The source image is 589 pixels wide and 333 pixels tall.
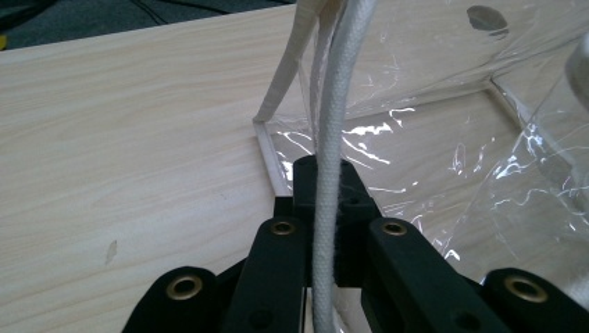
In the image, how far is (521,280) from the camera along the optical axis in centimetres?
6.0

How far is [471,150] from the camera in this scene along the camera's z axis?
0.273 m

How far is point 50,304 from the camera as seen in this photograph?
19.0 cm

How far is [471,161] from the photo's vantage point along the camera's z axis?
0.267 metres

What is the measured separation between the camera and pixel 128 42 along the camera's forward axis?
29.8 centimetres

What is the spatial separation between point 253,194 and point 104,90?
169mm

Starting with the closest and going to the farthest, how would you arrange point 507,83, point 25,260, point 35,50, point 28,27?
point 25,260
point 35,50
point 507,83
point 28,27

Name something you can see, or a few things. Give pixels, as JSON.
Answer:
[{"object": "cord handle", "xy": [327, 160]}]

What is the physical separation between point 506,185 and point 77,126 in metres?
0.369

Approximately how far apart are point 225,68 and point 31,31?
1329mm

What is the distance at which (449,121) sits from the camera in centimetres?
28.7

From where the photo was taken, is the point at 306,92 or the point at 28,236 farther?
the point at 306,92

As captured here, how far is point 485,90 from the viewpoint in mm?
310

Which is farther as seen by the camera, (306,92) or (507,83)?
(507,83)

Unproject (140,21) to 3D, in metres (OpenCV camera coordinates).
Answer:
(-0.624, -0.591, 1.215)

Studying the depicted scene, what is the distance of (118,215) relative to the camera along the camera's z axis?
0.719 feet

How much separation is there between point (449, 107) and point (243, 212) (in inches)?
8.74

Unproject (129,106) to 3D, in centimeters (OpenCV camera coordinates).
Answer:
(-14.5, -5.3, 26.4)
